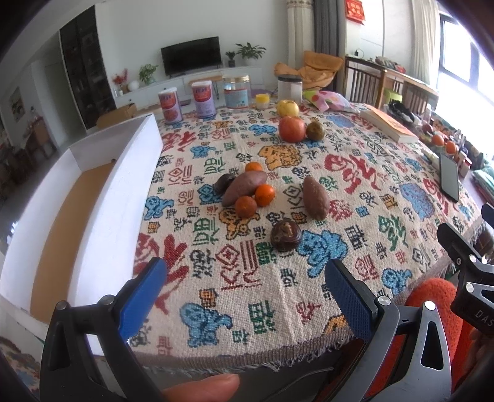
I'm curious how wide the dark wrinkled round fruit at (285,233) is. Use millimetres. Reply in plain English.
I'd estimate 41 mm.

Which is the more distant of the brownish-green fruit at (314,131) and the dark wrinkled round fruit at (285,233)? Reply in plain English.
The brownish-green fruit lies farther out.

